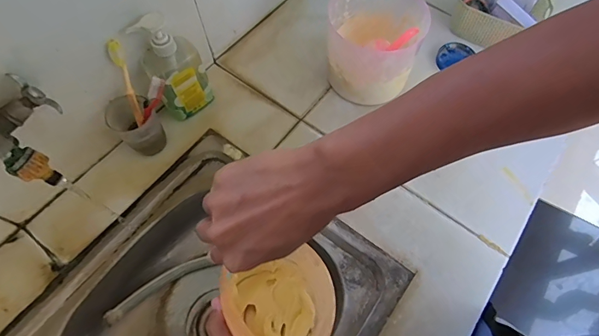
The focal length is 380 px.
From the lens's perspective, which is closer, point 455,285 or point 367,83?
point 455,285

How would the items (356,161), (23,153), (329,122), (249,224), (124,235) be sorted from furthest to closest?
(329,122) → (124,235) → (23,153) → (249,224) → (356,161)

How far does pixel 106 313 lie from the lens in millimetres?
624

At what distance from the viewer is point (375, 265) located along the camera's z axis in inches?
22.57

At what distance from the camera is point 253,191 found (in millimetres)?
273

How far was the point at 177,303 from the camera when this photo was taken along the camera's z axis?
26.40 inches

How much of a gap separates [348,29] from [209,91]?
279 millimetres

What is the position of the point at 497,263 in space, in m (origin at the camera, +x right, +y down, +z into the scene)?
(0.298, 0.142, 0.565)

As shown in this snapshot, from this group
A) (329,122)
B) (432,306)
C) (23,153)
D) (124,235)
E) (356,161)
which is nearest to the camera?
(356,161)

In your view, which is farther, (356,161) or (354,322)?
(354,322)

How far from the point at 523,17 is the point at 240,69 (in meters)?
0.528

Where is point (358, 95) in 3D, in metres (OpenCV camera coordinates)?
(0.103, -0.126, 0.651)

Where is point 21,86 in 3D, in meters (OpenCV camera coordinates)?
(-0.309, -0.092, 0.449)

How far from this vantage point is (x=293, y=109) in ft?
2.261

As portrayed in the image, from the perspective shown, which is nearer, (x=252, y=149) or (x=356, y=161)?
(x=356, y=161)

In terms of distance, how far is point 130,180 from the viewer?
0.629 meters

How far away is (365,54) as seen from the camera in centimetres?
57.4

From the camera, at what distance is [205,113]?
69.0cm

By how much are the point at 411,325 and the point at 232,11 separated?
1.971 feet

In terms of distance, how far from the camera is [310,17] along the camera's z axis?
0.762 meters

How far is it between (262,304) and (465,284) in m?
0.304

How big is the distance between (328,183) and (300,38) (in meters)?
0.562

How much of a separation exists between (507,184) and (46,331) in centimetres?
70.7
